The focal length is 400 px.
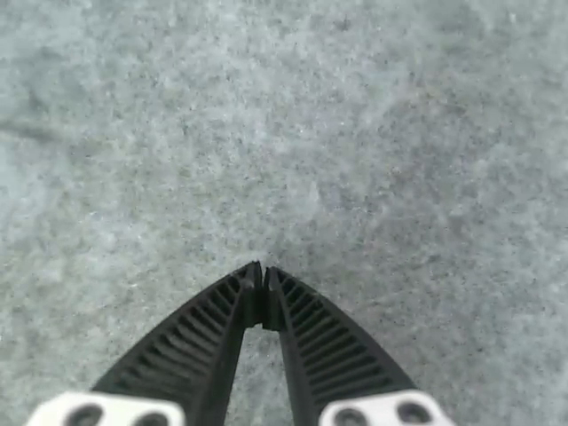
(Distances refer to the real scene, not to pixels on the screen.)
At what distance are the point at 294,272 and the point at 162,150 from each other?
0.06 m

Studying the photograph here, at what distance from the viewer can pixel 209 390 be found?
83 millimetres

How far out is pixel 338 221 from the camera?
13.8cm

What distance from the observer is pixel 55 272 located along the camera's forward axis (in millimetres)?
133

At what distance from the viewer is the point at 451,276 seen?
137 mm

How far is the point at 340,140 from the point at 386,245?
40 millimetres

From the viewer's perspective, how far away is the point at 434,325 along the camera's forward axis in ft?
0.44

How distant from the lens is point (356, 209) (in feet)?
0.45

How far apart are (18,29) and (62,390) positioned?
12.5 centimetres

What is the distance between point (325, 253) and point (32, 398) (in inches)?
4.19

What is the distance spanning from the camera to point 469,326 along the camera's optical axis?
5.34 inches

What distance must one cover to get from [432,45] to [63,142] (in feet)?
0.44

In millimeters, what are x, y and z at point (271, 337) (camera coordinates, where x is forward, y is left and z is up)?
(130, 7, -40)

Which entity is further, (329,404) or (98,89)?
(98,89)

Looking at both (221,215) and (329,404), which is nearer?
(329,404)

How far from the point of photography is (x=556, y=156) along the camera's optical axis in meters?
0.14

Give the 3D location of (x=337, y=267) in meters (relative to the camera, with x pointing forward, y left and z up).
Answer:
(0.136, -0.015, -0.018)

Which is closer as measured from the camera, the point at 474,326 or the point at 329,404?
the point at 329,404

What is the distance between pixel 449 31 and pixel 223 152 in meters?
0.09

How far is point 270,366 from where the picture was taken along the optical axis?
0.431ft

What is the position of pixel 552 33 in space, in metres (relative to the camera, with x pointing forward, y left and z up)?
(0.146, -0.095, 0.066)
